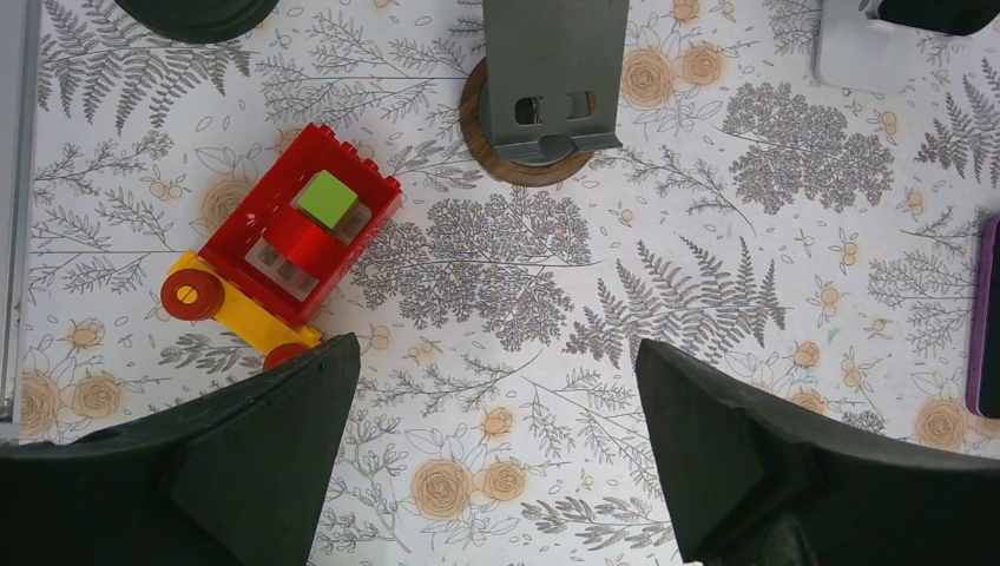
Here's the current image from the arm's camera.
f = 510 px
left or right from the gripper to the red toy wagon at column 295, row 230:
left
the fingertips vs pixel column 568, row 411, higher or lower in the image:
higher
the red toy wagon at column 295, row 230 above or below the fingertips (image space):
above
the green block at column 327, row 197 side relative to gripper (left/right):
left
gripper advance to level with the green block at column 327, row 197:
146 mm
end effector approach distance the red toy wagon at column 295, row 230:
133 mm
